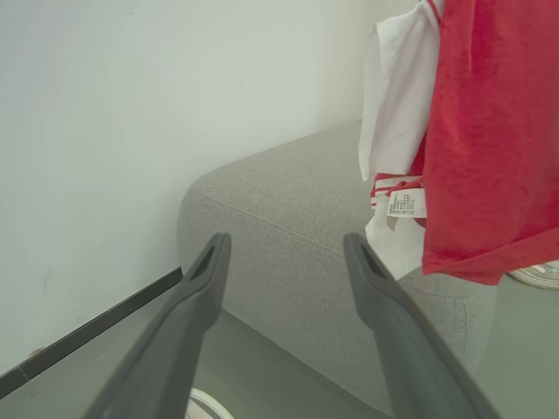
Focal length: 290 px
Between the hanging garment at pixel column 491, row 146 and the seat at pixel column 282, row 185, the lens is nearest to the hanging garment.
Between the spot at pixel column 255, row 384 and the spot at pixel column 430, row 65, the object deeper in the scene is the spot at pixel column 255, row 384.
Between the spot at pixel column 512, row 263 and the spot at pixel column 379, row 403, the more distant from the lens is the spot at pixel column 379, row 403.
From the lens, the spot at pixel column 498, row 346 is about 61.1 centimeters away.
Relative to the camera, the spot at pixel column 302, row 256 sits at a depth of 40.9 centimeters.
The vector from the hanging garment at pixel column 491, row 146 to the seat at pixel column 282, row 185 has a length of 33.6 centimeters.
From the lens, the spot at pixel column 222, row 212 is about 49.1 centimeters away.
The distance from the spot at pixel column 302, row 256 to the spot at pixel column 512, row 263 is 25.1 centimeters.
